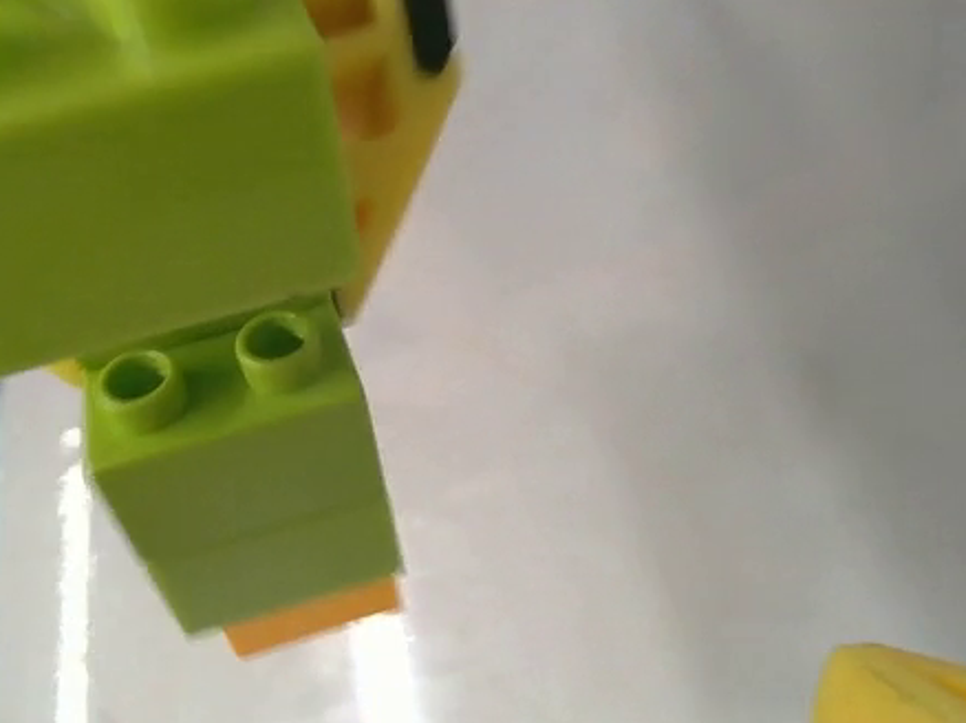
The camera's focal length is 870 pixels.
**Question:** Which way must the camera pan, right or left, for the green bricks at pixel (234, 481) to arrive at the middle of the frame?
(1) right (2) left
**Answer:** (2)

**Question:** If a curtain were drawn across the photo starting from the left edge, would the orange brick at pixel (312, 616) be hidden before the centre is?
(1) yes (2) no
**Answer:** (1)

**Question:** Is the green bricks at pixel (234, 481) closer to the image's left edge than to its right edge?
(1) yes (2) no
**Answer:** (1)

